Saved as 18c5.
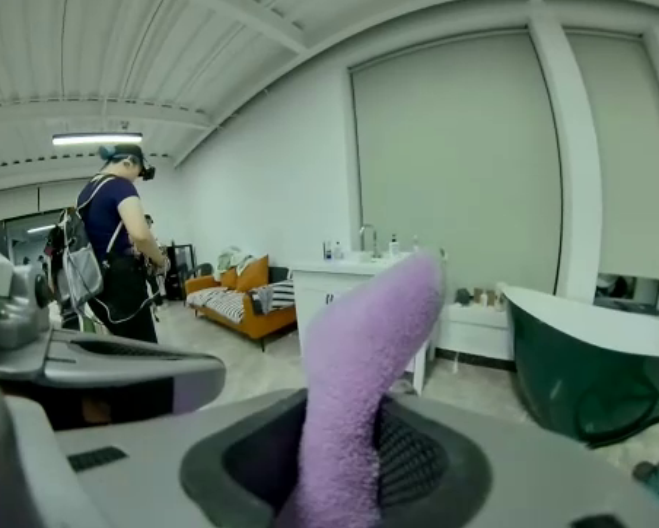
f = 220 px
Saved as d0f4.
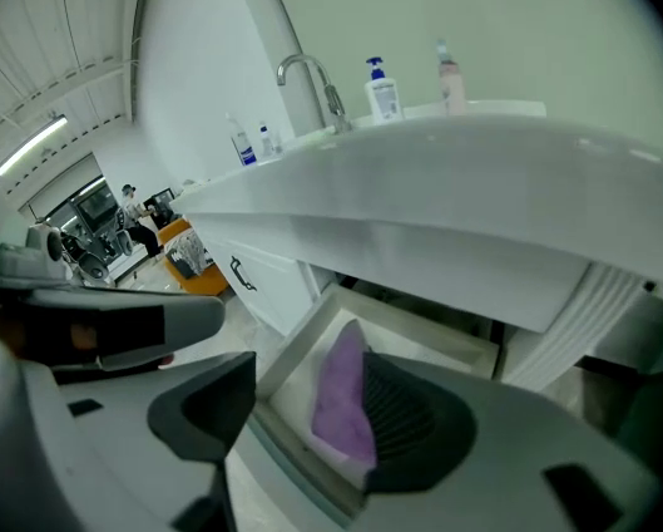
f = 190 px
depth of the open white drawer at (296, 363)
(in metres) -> About 0.29 metres from the camera.
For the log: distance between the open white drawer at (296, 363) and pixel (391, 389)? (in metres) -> Around 0.25 metres.
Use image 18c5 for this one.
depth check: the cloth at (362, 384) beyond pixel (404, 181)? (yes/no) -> No.
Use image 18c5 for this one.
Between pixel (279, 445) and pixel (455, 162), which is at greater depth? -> My answer is pixel (455, 162).
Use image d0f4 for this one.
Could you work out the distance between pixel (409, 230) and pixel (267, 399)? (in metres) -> It's about 0.31 metres.
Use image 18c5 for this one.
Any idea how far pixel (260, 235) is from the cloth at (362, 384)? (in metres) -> About 2.63 metres apart.
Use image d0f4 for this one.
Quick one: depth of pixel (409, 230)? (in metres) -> Somewhere near 0.13 metres.
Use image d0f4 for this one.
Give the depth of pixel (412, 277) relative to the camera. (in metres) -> Depth: 0.16 metres.
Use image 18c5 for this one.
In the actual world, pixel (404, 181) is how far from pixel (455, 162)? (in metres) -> Around 0.41 metres.
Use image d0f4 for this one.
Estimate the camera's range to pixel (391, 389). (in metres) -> Somewhere near 0.07 metres.
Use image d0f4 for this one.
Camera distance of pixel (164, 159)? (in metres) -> Roughly 1.91 metres.
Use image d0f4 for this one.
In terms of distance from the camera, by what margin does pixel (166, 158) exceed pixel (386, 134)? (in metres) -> 1.77 metres.
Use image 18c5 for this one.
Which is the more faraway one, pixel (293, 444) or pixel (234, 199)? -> Pixel (234, 199) is further away.
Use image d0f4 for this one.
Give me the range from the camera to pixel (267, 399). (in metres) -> Its depth is about 0.26 metres.
